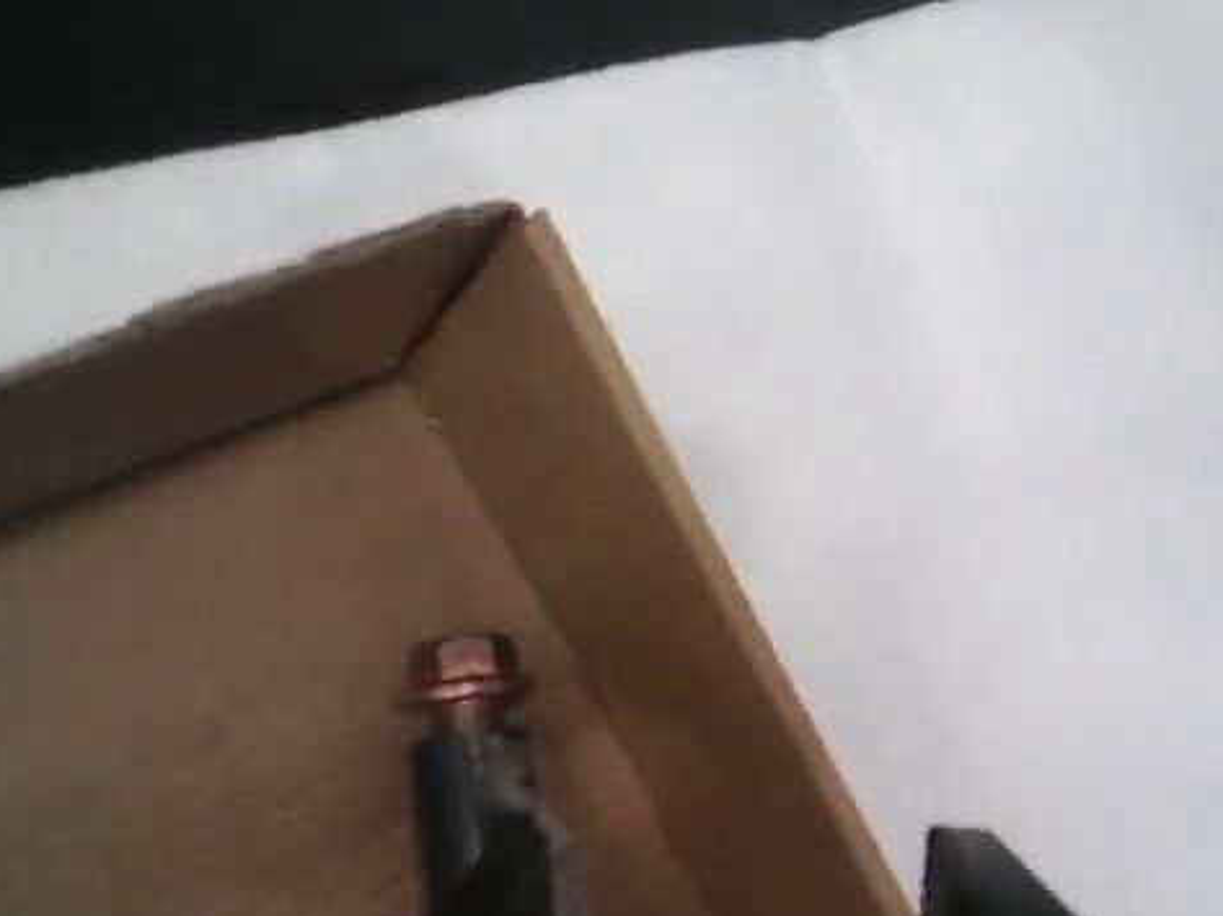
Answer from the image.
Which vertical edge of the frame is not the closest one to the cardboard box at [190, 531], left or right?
right
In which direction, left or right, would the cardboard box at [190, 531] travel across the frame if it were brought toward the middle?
right
